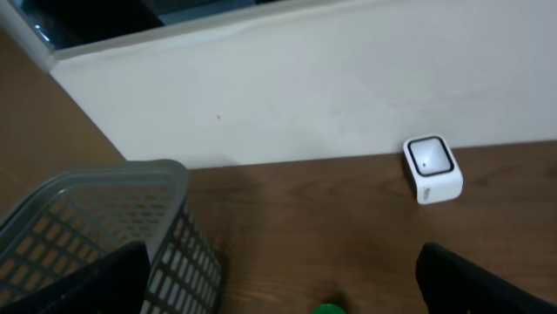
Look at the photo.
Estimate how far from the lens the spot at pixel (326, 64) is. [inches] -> Approx. 21.7 in
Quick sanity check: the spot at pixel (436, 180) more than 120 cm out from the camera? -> No
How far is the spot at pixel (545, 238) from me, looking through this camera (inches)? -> Approx. 18.9 in
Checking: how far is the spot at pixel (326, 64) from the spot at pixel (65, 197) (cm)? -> Approx. 52.7 cm
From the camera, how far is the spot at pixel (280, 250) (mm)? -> Approx. 584 mm
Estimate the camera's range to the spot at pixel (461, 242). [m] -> Approx. 0.509 m
